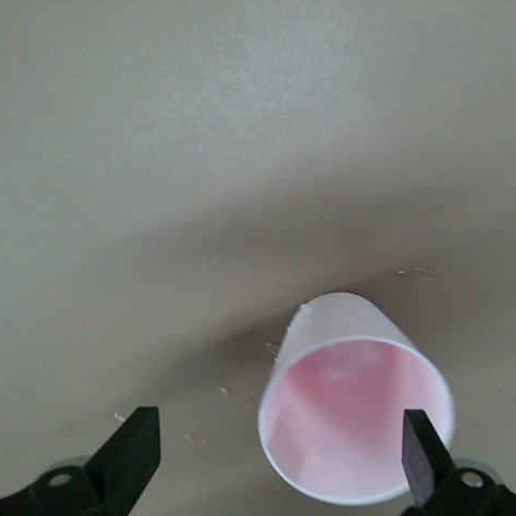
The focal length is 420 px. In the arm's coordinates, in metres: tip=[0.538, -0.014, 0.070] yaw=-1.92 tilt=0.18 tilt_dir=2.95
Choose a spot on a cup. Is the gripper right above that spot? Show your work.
Cup: at (347, 374)
Spot straight below the gripper: (286, 332)
Error right in the picture ≈ 0.034 m
Error up in the picture ≈ -0.027 m
Picture right, in the arm's axes = (cos(yaw), sin(yaw)) = (cos(-1.92), sin(-1.92)) = (-0.342, -0.940)
Picture up, in the arm's axes = (-sin(yaw), cos(yaw)) = (0.940, -0.342)
Move = error right × picture right + error up × picture up = 0.034 × (-0.342, -0.940) + (-0.027) × (0.940, -0.342) = (-0.037, -0.023) m
New position = tip + move = (0.538, -0.014) + (-0.037, -0.023) = (0.501, -0.037) m
Length of the move = √((-0.037)² + (-0.023)²) = 0.044 m
Lined up (within 0.02 m)? 0.044 ≥ 0.02, so no
